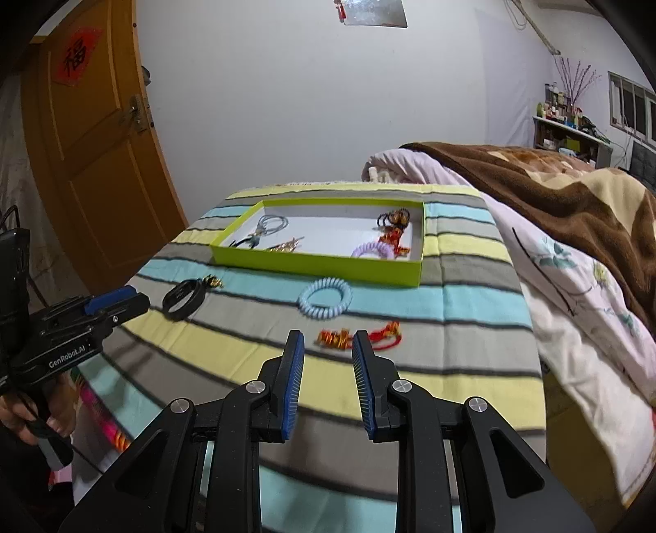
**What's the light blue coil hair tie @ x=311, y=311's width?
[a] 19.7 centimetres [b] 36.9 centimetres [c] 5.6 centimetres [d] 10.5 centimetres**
c

